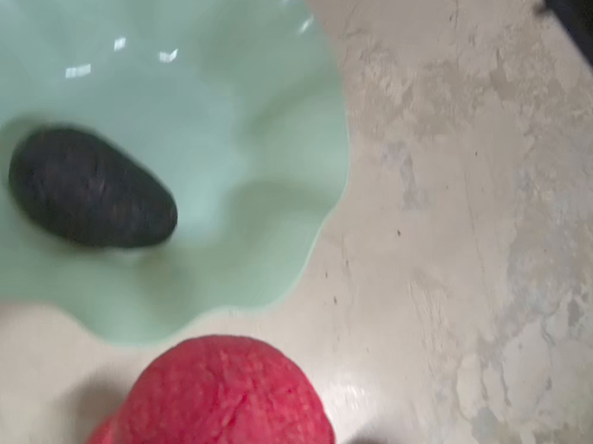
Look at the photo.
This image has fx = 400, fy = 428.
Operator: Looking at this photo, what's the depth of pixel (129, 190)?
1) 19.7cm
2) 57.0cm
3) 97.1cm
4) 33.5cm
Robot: 1
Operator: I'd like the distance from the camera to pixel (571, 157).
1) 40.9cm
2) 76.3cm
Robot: 1
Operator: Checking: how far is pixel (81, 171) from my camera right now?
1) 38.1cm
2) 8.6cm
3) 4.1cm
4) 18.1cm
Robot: 4
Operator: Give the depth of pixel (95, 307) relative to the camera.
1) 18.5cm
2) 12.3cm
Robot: 1
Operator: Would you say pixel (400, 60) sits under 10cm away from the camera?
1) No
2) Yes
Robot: 1
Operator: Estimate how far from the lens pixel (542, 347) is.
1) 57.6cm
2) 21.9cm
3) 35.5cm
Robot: 3
